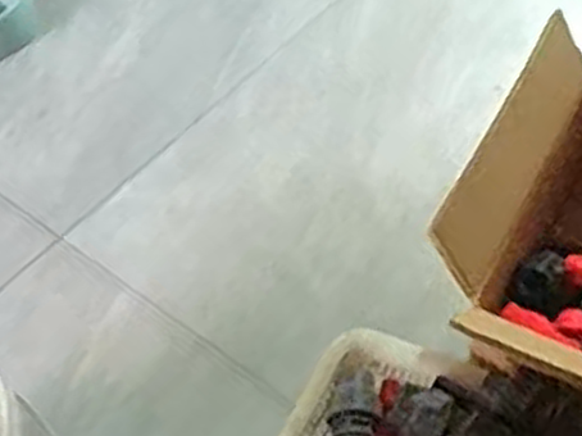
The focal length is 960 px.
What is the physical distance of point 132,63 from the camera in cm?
132.2

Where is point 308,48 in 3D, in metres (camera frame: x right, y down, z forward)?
(0.025, -0.241, 1.351)

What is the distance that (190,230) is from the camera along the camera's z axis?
3.820ft

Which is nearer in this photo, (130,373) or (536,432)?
(536,432)

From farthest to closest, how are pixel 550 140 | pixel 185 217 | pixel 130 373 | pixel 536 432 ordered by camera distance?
pixel 185 217 → pixel 130 373 → pixel 550 140 → pixel 536 432

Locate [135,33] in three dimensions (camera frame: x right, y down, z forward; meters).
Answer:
(-0.220, -0.261, 1.358)

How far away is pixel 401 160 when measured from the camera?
118.8 cm

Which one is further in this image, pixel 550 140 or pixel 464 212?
pixel 550 140

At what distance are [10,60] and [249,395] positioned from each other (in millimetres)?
617

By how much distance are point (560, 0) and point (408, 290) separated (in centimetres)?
56.5

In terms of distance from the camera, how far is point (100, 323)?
108.4 cm

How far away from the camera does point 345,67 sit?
1.311m

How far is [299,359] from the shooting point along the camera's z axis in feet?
3.423

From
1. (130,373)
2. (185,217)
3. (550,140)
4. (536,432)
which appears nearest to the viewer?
(536,432)

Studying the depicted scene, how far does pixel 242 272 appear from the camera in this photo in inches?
44.06

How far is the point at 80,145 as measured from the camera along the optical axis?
123.4 centimetres

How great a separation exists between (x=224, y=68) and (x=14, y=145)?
29.6 cm

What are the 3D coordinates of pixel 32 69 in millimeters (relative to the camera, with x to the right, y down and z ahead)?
(-356, -205, 1334)

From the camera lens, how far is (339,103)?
126.7cm

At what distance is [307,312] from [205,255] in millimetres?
147

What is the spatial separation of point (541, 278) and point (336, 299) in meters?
0.235

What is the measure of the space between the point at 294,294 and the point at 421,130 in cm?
28.6

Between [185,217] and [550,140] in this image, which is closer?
[550,140]
